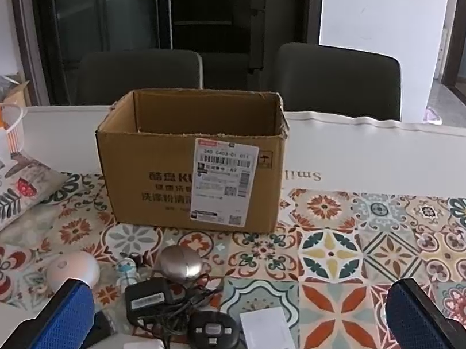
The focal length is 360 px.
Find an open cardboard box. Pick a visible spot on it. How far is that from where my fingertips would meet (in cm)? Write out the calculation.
Where the fingertips would meet: pixel (242, 278), depth ~ 12.9 cm
Open cardboard box: pixel (192, 164), depth ~ 42.8 cm
Ahead = object depth - fingertip depth = 42.8 - 12.9 = 29.9 cm
Right of the fingertips ~ -5.8 cm
Down from the fingertips ~ -5.6 cm
Total distance = sqrt(ahead**2 + right**2 + down**2) = sqrt(29.9**2 + (-5.8)**2 + (-5.6)**2) = 31.0 cm
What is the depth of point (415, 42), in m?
1.448
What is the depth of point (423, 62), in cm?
150.0
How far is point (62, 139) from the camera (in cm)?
71.8
